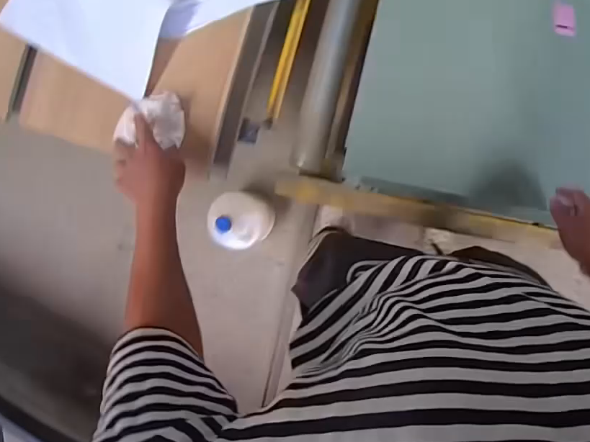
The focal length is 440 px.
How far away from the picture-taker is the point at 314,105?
73.8 centimetres

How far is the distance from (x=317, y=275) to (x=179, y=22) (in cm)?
45.5

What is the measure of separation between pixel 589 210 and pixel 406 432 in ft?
1.520

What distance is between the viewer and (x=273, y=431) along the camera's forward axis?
0.217 meters

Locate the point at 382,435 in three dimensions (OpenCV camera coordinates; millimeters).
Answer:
(36, 102, 187)

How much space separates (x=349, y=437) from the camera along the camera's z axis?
0.630 ft

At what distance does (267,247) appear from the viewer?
1.375 metres

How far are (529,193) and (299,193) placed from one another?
381 mm

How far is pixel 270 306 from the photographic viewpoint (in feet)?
4.733

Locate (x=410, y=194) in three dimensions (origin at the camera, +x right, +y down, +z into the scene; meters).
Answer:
(0.186, -0.040, 0.698)

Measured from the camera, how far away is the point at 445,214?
705 millimetres

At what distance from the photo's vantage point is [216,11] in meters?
0.657

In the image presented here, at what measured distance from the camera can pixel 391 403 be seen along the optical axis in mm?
206

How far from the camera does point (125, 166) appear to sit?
22.46 inches

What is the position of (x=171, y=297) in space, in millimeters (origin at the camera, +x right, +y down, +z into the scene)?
(-133, 85, 460)
